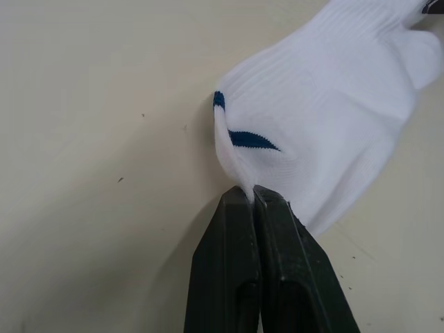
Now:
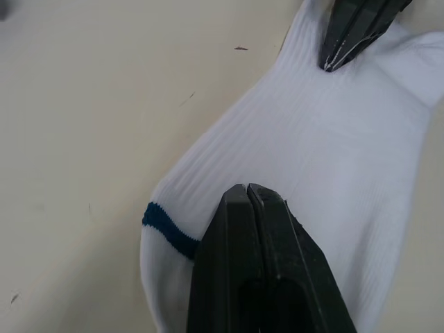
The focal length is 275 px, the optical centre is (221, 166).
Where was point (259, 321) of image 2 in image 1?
on the gripper
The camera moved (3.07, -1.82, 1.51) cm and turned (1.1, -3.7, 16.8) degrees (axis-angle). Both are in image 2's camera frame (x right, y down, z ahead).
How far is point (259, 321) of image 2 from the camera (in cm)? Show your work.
In image 1: it moves with the camera, so can't triangulate
Depth by eye ≈ 5.9 cm
